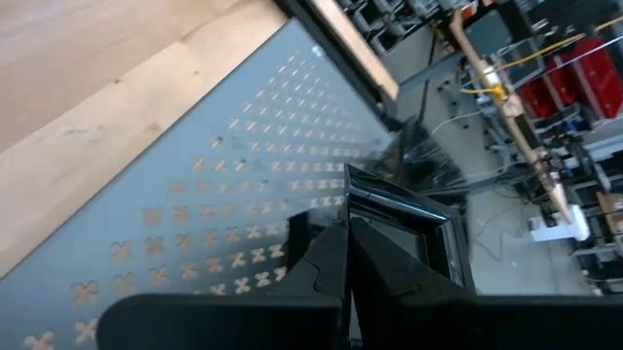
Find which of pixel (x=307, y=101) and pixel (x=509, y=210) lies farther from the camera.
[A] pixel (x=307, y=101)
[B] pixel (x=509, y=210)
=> B
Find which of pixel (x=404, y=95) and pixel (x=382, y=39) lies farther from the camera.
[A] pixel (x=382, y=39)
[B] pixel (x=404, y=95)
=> B
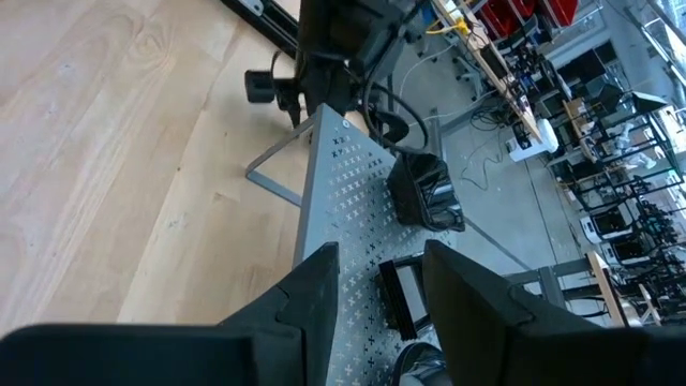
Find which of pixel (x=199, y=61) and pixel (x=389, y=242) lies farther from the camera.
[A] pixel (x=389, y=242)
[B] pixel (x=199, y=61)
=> B
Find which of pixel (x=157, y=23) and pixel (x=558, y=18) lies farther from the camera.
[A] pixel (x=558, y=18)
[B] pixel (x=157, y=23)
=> A
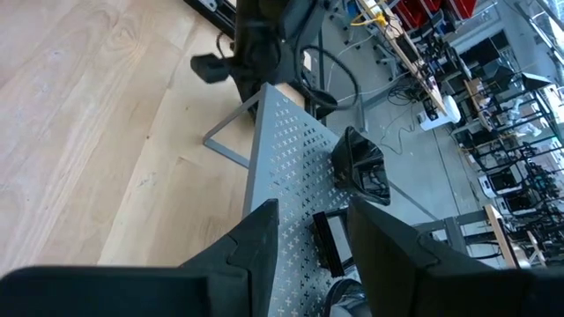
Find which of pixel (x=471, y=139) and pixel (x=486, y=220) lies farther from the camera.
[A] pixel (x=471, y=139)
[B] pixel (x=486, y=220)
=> A
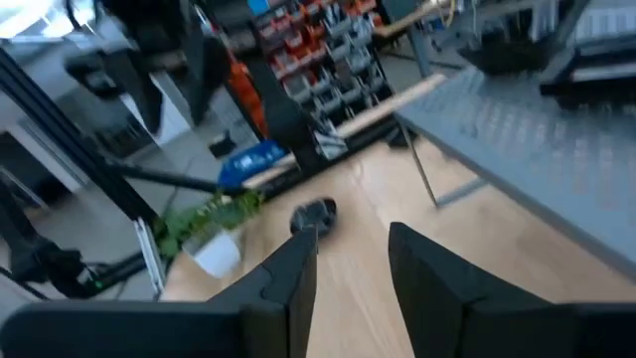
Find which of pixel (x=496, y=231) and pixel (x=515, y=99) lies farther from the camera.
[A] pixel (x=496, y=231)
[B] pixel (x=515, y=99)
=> A
